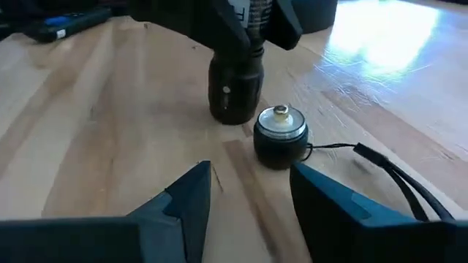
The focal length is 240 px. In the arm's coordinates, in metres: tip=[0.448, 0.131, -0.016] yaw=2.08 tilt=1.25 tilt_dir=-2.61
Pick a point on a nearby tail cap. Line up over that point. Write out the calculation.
Nearby tail cap: at (281, 136)
Where the gripper would land: (256, 187)
Gap right in the image: about 0.013 m
Gap up in the image: about 0.016 m
Image right, in the arm's axes = (cos(yaw), sin(yaw)) = (cos(2.08), sin(2.08)) = (-0.487, 0.873)
Image up, in the arm's axes = (-sin(yaw), cos(yaw)) = (-0.873, -0.487)
Move = gap right * image right + gap up * image up = 0.013 * (-0.487, 0.873) + 0.016 * (-0.873, -0.487) = (-0.020, 0.004) m
New position = tip + move = (0.448, 0.131) + (-0.020, 0.004) = (0.428, 0.135) m
Length of the move = sqrt((-0.020)^2 + 0.004^2) = 0.02040 m
Lined up before the move (within 0.02 m)? 0.02040 >= 0.02, so no
